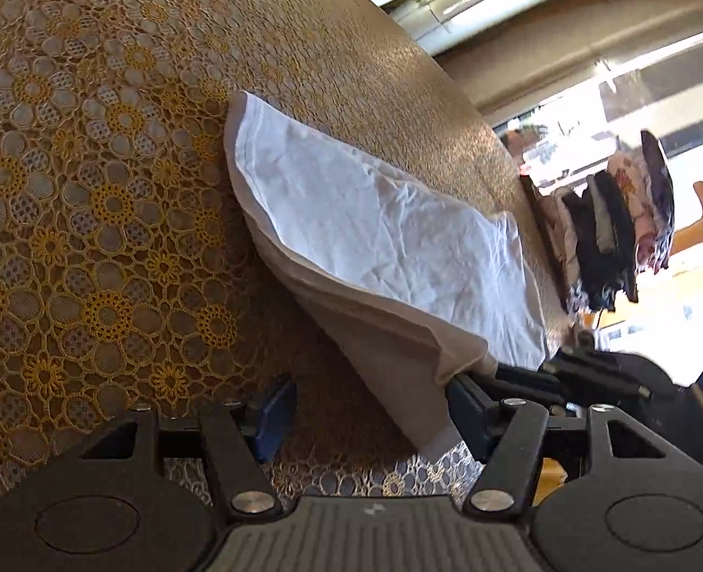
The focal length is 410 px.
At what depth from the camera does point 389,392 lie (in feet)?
0.595

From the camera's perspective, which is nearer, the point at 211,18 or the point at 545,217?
the point at 211,18

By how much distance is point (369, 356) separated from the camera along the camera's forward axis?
0.578 ft

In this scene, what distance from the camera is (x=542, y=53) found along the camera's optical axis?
1620mm

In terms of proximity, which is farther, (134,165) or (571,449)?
(134,165)

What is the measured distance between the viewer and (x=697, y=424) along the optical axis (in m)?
0.138

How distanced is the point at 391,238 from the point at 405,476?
5.95 inches

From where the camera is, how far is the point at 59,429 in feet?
0.326

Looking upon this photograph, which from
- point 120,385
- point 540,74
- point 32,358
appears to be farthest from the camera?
point 540,74

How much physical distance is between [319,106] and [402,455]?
0.827 ft

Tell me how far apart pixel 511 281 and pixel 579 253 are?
53.1 centimetres

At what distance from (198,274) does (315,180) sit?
0.092 m

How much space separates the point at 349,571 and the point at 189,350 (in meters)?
0.122

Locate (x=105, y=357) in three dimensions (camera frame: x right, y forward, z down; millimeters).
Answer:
(-86, 121, 24)

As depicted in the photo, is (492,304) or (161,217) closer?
(161,217)

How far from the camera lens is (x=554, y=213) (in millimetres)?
921

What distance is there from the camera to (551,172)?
2482 mm

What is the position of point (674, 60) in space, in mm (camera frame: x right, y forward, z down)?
(2150, 1764, -1529)

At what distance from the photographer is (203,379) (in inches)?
5.92

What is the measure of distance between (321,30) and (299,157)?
21.5 centimetres

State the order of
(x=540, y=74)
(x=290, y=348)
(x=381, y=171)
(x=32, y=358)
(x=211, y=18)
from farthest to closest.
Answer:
(x=540, y=74), (x=381, y=171), (x=211, y=18), (x=290, y=348), (x=32, y=358)

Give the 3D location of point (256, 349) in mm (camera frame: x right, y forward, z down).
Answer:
(-42, 175, 28)

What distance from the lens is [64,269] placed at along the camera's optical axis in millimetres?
118
